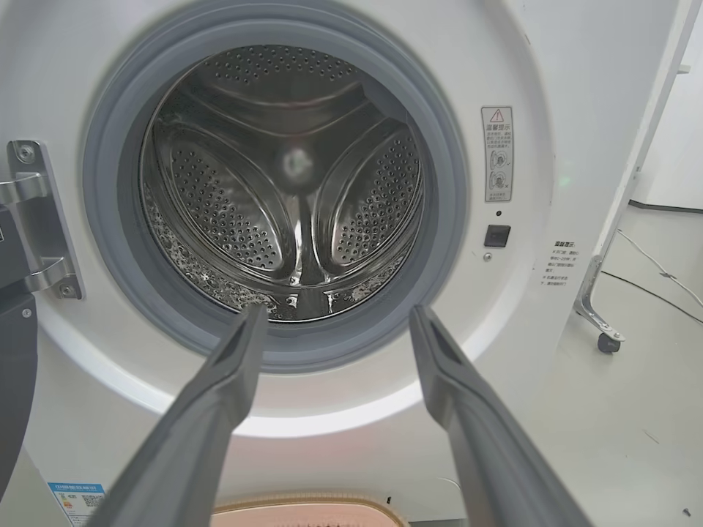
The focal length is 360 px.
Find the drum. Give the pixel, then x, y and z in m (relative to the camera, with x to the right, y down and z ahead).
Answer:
(286,184), at (-0.120, -0.144, 0.664)

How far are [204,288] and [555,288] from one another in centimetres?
39.0

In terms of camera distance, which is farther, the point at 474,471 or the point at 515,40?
the point at 515,40

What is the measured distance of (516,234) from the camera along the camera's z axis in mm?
345

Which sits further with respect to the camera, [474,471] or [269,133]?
[269,133]

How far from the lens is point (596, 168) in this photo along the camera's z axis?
1.021ft

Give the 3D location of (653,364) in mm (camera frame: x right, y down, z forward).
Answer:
(873, 290, 998)

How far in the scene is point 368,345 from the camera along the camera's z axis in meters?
0.377

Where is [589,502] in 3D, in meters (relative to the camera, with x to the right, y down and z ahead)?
(0.416, 0.417, 0.585)

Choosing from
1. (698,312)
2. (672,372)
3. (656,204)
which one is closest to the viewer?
(672,372)

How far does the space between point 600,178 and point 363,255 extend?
0.464 metres

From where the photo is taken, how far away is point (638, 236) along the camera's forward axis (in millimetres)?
2209

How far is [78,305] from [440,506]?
0.524 meters

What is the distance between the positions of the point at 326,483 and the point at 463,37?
495mm

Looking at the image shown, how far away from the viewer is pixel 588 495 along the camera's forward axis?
23.73 inches

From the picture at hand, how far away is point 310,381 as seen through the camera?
0.394 m

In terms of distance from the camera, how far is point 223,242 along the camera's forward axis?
2.316ft

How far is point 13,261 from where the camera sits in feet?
0.835
